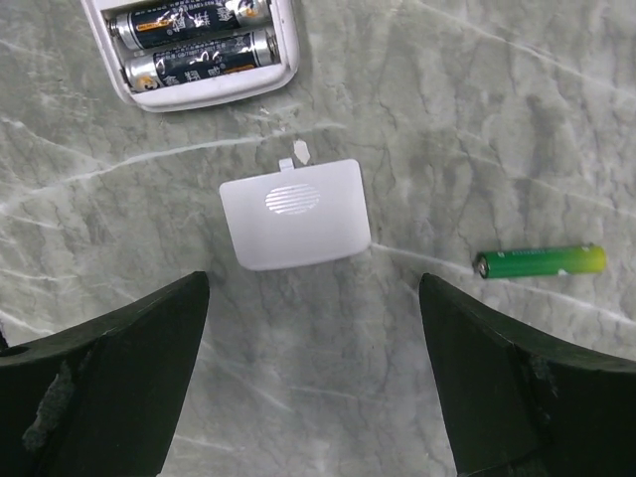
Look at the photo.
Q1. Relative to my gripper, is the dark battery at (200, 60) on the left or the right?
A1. Left

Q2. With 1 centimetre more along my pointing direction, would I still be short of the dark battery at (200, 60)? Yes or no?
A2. Yes

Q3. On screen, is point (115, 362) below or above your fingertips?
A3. Below

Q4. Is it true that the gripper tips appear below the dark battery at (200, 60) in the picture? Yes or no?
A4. Yes

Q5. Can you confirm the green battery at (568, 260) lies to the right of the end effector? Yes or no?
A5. Yes

